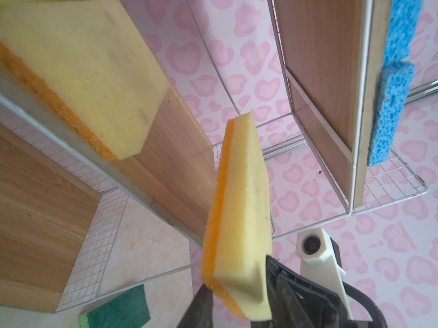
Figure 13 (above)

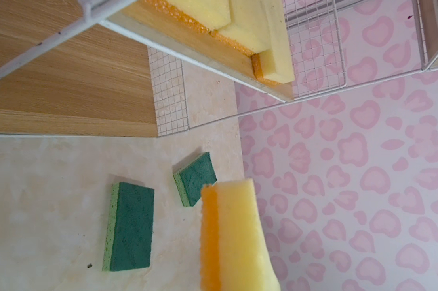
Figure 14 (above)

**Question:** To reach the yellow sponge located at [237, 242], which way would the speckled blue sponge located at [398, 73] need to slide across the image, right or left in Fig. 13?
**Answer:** left

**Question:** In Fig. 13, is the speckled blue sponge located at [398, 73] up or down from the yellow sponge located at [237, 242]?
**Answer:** up

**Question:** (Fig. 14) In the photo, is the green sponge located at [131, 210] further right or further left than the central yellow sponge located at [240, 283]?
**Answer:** left

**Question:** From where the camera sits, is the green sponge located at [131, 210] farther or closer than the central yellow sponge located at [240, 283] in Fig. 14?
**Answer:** farther

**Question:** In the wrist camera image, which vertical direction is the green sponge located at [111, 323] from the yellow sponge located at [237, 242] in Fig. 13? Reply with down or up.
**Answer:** down

